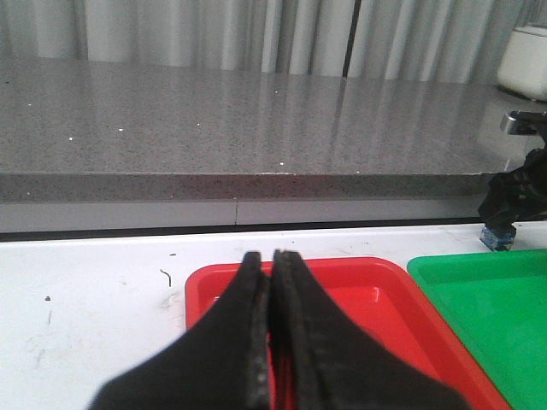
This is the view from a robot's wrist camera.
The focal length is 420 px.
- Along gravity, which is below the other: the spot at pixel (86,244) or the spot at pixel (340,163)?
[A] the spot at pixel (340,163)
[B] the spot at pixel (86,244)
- B
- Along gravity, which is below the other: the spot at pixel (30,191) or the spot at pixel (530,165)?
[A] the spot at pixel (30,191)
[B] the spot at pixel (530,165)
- A
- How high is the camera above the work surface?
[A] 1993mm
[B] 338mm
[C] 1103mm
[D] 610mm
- B
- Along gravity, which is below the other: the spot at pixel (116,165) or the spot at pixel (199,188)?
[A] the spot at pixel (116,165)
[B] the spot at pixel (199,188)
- B
